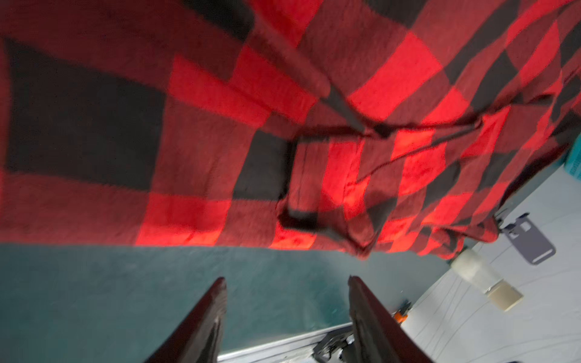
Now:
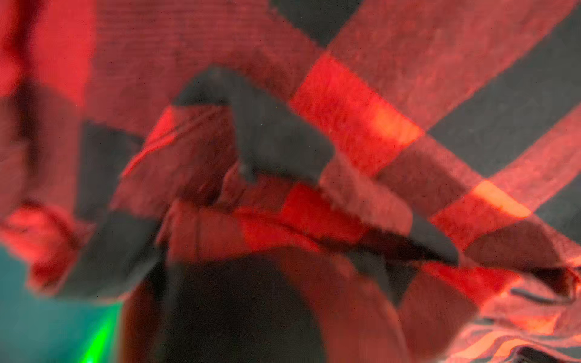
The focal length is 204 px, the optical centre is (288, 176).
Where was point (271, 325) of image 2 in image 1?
moved
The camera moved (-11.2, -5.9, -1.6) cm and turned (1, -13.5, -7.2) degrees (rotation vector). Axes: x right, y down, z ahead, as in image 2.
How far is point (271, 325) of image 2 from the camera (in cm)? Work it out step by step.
In image 1: it moved, so can't triangulate
Depth ≈ 5.8 cm
